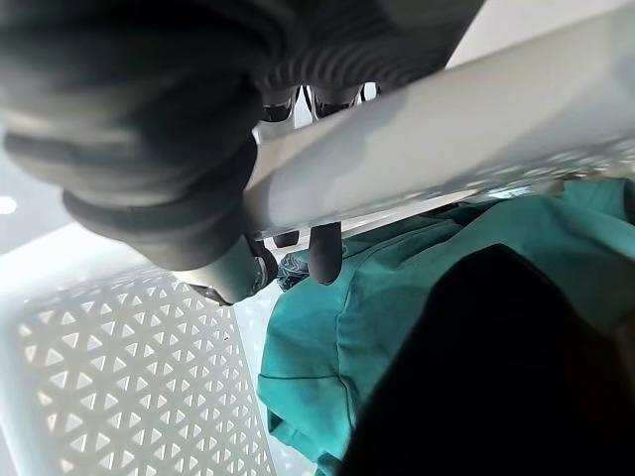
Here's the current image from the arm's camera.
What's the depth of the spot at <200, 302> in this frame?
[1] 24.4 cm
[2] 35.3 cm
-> [1] 24.4 cm
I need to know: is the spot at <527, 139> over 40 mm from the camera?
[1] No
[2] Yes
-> [2] Yes
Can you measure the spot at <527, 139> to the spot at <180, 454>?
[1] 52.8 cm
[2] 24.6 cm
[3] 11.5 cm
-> [2] 24.6 cm
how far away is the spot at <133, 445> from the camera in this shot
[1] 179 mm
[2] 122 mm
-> [1] 179 mm
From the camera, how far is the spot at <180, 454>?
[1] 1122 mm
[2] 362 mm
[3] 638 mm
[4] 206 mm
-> [4] 206 mm
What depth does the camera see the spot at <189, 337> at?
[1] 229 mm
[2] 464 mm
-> [1] 229 mm
